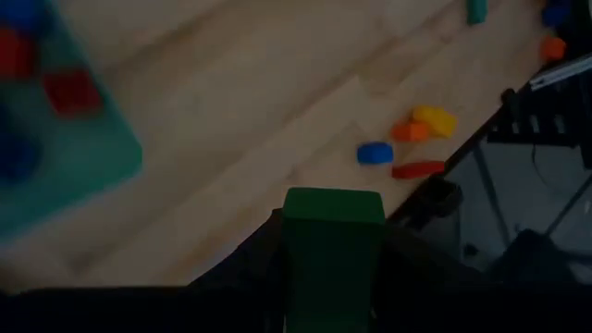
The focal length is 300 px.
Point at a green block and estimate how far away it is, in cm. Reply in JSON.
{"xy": [334, 217], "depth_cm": 7.5}
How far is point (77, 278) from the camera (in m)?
0.274
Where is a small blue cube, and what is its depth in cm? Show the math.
Position in the image: (375, 152)
Opposite edges: (357, 153), (393, 153)
Apparent size = 393 − 357 = 36 px
True size ≈ 4.4 cm
Depth = focal length × true size ÷ apparent size = 300 × 4.4 ÷ 36 = 36.7 cm
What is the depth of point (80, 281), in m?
0.275
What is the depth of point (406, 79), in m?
0.412
